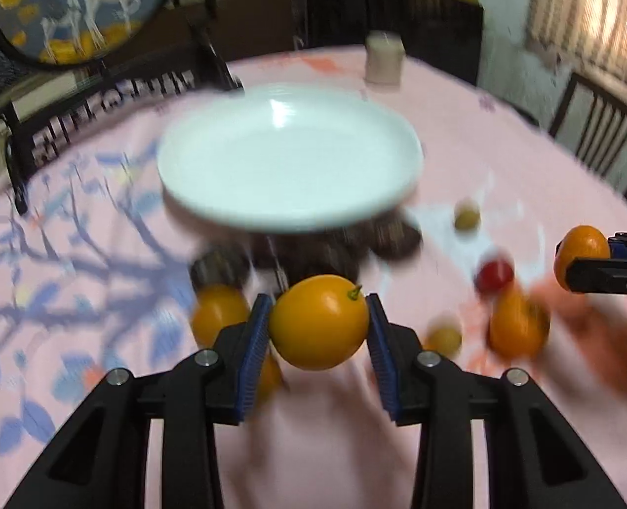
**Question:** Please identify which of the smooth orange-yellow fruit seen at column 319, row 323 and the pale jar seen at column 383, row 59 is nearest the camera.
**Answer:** The smooth orange-yellow fruit is closer to the camera.

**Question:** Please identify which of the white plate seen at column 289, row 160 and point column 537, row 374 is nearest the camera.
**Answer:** Point column 537, row 374 is closer to the camera.

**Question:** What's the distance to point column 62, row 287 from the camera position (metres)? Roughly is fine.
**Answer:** Close to 0.19 metres.

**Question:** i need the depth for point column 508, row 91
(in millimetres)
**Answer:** Maybe 1205 millimetres.

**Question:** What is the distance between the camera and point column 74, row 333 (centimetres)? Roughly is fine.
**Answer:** 17 centimetres from the camera.

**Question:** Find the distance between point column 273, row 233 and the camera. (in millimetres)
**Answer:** Roughly 206 millimetres.

